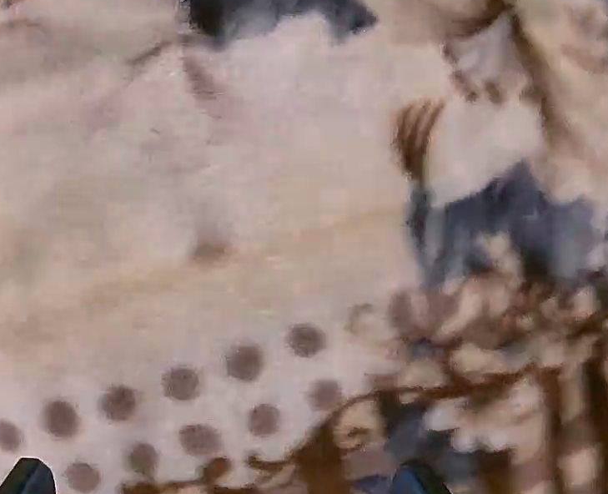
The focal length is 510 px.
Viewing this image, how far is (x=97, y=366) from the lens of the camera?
5.68 inches

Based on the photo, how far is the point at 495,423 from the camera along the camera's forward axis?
0.170 meters

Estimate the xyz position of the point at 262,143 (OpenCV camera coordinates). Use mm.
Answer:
(-13, -33, 162)

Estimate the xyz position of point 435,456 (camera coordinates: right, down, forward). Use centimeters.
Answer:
(4.8, 7.0, 16.5)

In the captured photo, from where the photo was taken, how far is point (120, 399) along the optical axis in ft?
0.476

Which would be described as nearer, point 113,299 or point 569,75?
point 113,299

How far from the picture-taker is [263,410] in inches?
6.08

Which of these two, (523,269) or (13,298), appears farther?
(523,269)

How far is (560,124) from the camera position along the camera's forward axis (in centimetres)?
19.1

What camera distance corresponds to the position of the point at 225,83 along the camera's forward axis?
0.531 ft

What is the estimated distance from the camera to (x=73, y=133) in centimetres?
14.9

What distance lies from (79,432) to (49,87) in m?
0.113

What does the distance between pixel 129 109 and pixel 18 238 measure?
0.176ft

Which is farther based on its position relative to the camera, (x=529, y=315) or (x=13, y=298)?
(x=529, y=315)

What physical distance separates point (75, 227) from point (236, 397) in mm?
73

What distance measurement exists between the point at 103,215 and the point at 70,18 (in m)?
0.073

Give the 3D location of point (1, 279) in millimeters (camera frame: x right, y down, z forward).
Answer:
(-93, 7, 140)

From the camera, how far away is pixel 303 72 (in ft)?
0.551

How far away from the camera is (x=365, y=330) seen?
16.4cm

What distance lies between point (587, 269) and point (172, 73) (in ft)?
0.558

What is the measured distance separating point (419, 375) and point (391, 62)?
0.109m
